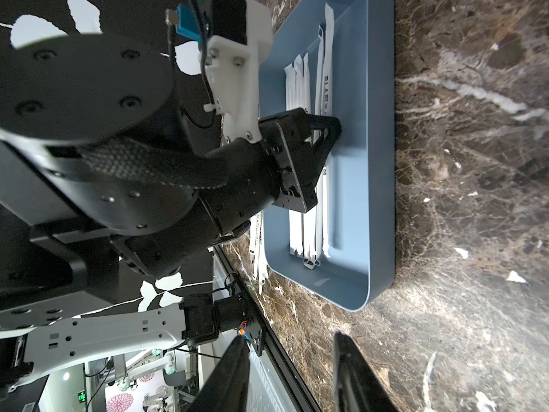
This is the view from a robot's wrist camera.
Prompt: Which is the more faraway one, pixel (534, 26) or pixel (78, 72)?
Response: Pixel (534, 26)

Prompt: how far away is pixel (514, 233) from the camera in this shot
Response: Around 12.4 centimetres

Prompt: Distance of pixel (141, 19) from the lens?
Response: Around 55.5 centimetres

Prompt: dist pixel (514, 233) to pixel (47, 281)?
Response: Around 25.8 centimetres

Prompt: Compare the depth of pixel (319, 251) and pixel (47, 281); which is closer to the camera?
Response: Pixel (47, 281)

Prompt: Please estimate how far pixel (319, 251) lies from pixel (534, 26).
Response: Around 22.5 centimetres

